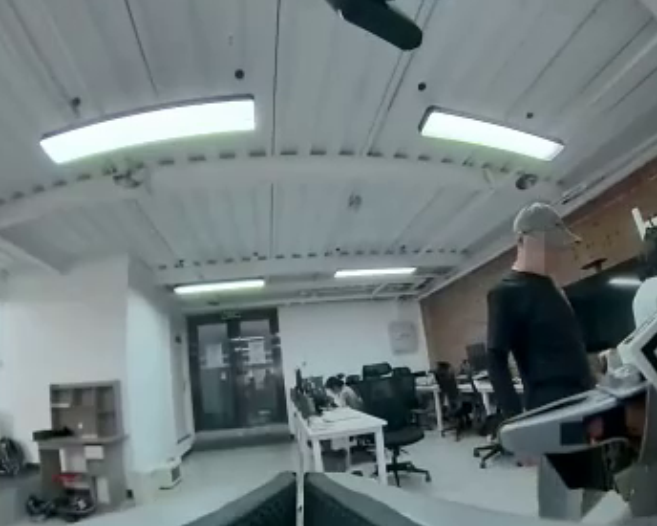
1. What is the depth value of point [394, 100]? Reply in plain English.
Seen from the camera, point [394, 100] lies at a depth of 198 centimetres.
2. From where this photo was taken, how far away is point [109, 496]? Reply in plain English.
The z-distance from the camera to point [109, 496] is 164 centimetres.
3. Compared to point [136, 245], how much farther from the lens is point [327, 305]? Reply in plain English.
The additional distance from the camera to point [327, 305], beyond point [136, 245], is 193 centimetres.
